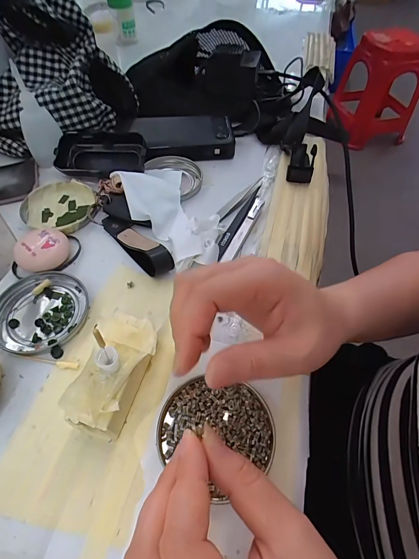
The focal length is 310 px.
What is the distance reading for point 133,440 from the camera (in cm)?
21.6

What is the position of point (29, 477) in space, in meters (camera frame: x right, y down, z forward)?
(-0.119, 0.131, 0.203)

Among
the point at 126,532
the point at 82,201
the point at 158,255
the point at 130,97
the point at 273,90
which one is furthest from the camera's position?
the point at 273,90

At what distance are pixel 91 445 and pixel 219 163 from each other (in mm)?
344

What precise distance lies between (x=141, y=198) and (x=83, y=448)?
0.772 feet

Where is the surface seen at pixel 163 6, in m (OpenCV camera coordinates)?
(-0.126, -0.742, 0.838)

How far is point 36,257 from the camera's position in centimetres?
28.5

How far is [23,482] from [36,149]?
34.8 cm

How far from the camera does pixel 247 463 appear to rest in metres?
0.146

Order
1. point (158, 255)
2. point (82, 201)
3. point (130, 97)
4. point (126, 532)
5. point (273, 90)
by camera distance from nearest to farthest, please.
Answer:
point (126, 532) < point (158, 255) < point (82, 201) < point (130, 97) < point (273, 90)

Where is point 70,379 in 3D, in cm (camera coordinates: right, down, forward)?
(-10.8, 7.8, 24.0)

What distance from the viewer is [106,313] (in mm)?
275

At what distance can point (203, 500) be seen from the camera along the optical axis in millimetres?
124

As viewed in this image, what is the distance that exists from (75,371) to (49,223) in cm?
17.8

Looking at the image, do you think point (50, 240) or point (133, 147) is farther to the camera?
point (133, 147)

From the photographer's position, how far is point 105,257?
0.313 m

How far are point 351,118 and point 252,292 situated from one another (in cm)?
212.4

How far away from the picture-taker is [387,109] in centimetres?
181.0

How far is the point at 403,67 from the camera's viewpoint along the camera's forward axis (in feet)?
5.336

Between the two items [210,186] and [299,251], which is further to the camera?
[210,186]

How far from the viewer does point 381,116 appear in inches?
72.32

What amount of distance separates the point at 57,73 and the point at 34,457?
1.413ft
